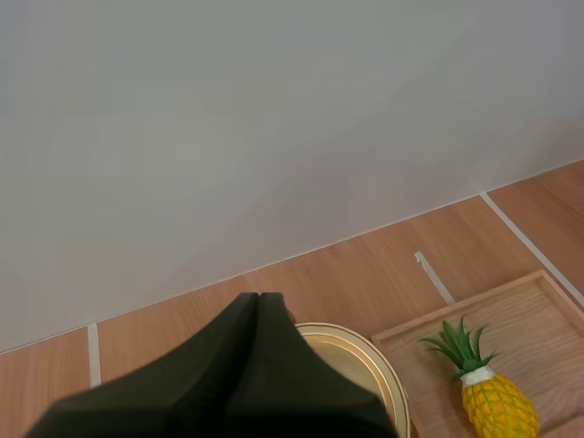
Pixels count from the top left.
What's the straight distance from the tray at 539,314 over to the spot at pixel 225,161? 43.7 cm
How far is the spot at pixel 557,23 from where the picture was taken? 33.8 cm
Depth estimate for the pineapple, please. 34.9 cm
